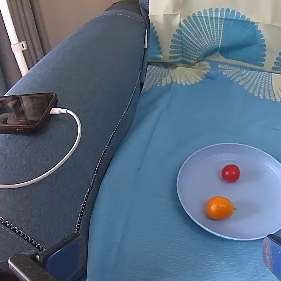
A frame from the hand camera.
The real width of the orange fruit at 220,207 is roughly 0.043 m.
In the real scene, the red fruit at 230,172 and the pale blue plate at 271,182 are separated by 0.077 m, point to point.
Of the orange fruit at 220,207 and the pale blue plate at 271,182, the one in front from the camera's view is the orange fruit.
